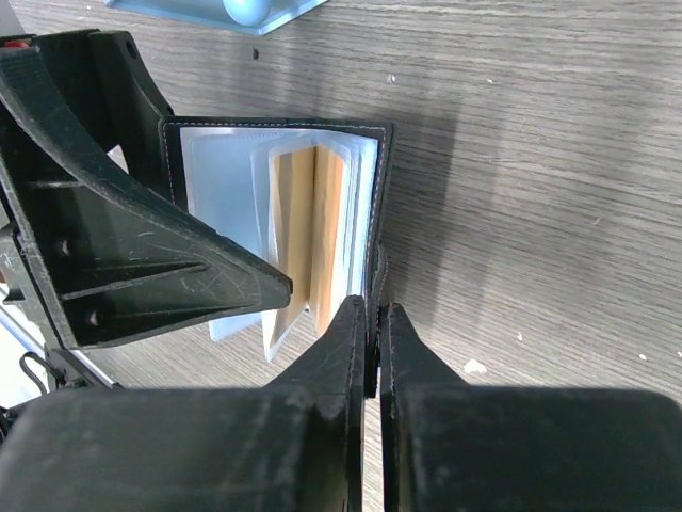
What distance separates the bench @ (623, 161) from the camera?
Approx. 0.147 meters.
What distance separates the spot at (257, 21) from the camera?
Approx. 0.231 meters.
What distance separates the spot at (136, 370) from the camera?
Approx. 0.417 meters.
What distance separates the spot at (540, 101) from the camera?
Approx. 0.161 meters.
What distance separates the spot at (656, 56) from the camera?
Approx. 0.135 meters.
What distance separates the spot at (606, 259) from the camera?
Approx. 0.156 meters.
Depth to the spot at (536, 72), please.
Approx. 0.160 meters.
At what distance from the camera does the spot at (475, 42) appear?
Approx. 0.172 meters.
